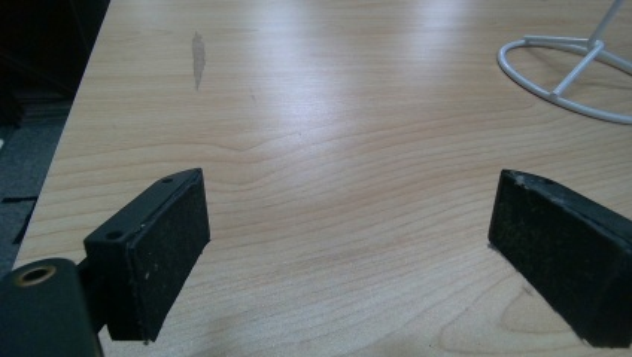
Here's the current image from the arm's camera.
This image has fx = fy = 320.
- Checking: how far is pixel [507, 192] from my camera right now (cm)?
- Maybe 8.9 centimeters.
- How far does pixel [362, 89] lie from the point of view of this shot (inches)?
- It's roughly 9.0 inches from the lens.
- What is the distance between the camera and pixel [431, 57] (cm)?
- Roughly 28.0 centimeters.
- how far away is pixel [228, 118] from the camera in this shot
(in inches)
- The camera is 7.5 inches from pixel [228, 118].
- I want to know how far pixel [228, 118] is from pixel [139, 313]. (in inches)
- Roughly 5.6 inches.
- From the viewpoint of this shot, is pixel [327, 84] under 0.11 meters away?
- nope
